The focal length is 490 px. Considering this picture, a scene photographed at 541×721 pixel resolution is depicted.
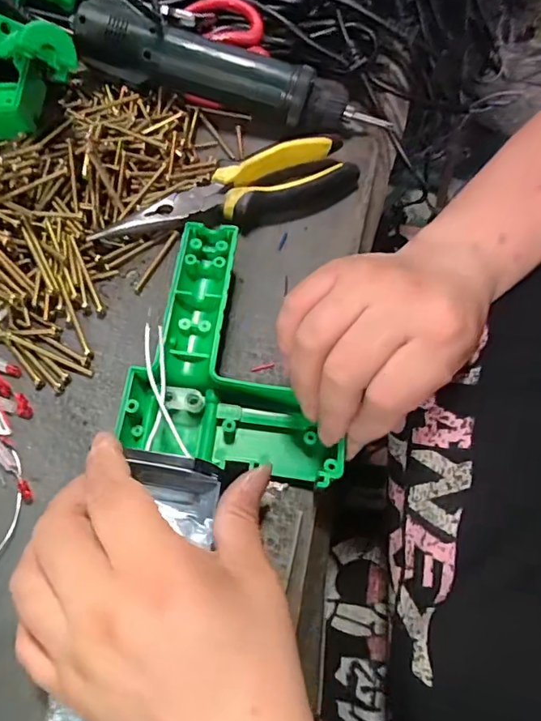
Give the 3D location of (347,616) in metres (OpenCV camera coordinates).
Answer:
(0.044, 0.150, 0.286)

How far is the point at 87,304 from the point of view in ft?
0.98

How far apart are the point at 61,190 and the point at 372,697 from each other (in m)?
0.36

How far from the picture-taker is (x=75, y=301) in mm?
298

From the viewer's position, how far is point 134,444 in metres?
0.26

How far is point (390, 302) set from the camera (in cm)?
22.4

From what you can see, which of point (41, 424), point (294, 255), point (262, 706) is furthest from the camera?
point (294, 255)

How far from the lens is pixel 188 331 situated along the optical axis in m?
0.28

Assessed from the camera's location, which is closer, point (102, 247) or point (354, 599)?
point (354, 599)

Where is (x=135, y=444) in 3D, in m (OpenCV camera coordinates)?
(-0.073, 0.046, 0.258)

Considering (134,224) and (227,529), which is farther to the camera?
(134,224)

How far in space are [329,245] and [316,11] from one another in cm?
23.7

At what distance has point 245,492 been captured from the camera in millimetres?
226

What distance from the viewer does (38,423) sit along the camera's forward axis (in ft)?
0.88

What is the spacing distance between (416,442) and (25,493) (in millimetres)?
206

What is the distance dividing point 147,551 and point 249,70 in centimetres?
35.2

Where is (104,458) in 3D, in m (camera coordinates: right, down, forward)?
(-0.070, 0.041, 0.197)

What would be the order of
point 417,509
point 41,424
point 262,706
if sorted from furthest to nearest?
point 41,424, point 417,509, point 262,706

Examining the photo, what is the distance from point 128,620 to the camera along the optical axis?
159mm

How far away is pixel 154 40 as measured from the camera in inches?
14.57

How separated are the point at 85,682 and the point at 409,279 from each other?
208 mm

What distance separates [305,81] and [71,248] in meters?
0.22

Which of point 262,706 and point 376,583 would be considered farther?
point 376,583
